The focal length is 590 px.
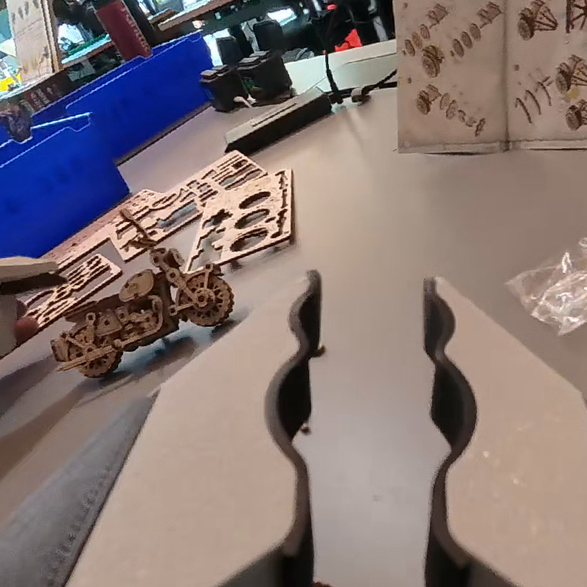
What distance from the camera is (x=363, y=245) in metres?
0.40

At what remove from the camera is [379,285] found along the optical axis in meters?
0.35

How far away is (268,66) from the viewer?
2.879 ft

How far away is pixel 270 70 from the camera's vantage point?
2.893ft

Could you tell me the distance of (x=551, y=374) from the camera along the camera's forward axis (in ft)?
0.31

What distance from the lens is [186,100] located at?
1.11 m

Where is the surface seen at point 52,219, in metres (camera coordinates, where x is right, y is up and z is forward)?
(-0.276, 0.083, 0.763)

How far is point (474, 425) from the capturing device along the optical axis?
86 mm

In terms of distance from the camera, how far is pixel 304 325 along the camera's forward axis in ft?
0.39

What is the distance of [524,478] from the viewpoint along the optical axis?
75 millimetres
